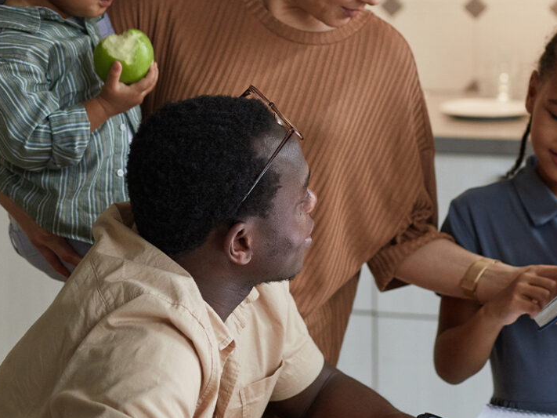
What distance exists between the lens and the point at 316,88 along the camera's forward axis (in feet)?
5.44

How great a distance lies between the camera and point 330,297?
1.76 metres

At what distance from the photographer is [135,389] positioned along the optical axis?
3.58 ft

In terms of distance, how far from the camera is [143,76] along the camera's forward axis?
62.4 inches

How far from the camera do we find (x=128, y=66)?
5.11 ft

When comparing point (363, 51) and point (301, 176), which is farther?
point (363, 51)

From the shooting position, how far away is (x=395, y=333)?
2.79 metres

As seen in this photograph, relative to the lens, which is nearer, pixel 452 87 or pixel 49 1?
pixel 49 1

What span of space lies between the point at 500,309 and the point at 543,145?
241 millimetres

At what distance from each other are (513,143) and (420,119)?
0.88m

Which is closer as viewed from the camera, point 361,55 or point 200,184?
point 200,184

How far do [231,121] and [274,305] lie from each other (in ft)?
1.03

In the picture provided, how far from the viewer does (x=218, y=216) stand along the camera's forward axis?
118cm

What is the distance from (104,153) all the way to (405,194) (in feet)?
1.39

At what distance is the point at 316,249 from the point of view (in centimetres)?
169

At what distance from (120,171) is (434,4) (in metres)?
1.60

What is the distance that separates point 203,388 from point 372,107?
0.62 metres

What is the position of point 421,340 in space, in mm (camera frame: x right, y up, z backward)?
(311, -287, -2778)

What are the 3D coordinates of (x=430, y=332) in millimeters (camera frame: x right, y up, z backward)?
(330, -267, -2762)

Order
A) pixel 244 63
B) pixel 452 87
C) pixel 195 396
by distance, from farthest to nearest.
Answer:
pixel 452 87
pixel 244 63
pixel 195 396

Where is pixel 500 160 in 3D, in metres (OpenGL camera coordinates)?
(0.46, 0.10, -2.63)

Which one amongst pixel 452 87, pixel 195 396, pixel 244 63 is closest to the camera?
pixel 195 396

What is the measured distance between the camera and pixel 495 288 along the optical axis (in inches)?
63.7
